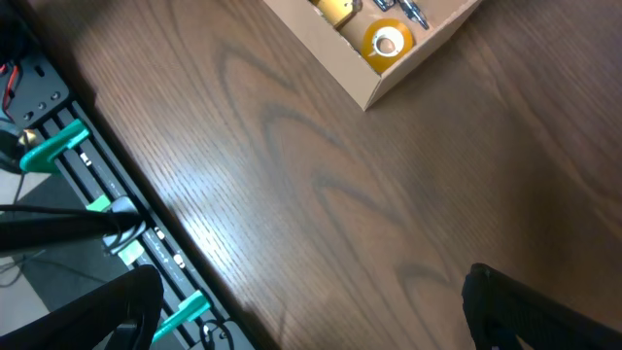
How far is it from the fingertips to the box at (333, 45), in centimeters? Use a full sentence.
Answer:
Distance from the claw tips to the box is estimated at 25.1 cm.
How far is it from the fingertips to the tape roll, in centimeters? Use a full sentence.
Answer:
Distance from the claw tips to the tape roll is estimated at 33.5 cm.
